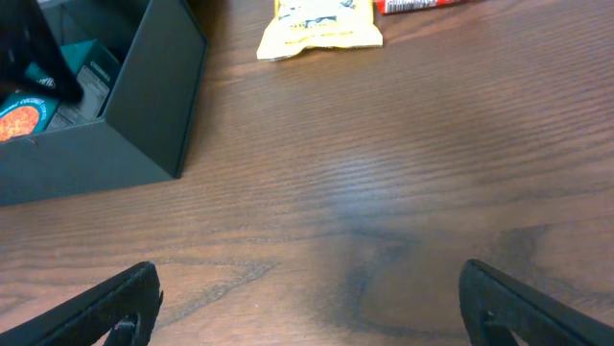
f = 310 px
- If x were measured leftward from the right edge, which of the teal carton at pixel (33, 113) and the image centre would have the higher x, the centre or the object?
= the object
- Should a rope on the teal carton at pixel (33, 113) be pulled leftwards to centre it in the frame?
= no
